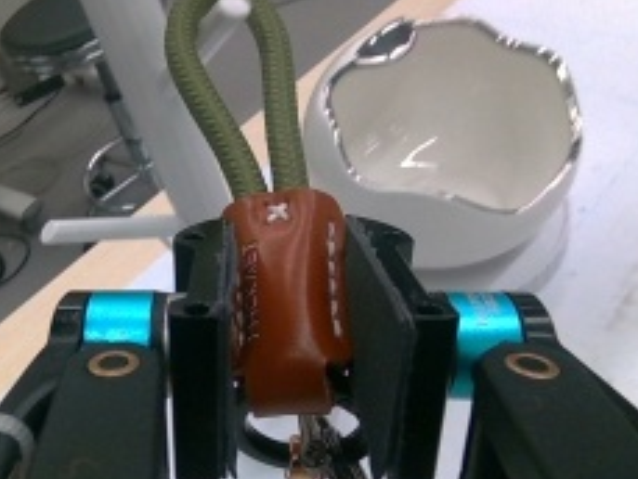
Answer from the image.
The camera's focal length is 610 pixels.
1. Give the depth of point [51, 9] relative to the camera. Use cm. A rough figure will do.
106 cm
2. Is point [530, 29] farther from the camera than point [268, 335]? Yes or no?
Yes
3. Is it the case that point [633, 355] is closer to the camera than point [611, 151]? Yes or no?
Yes
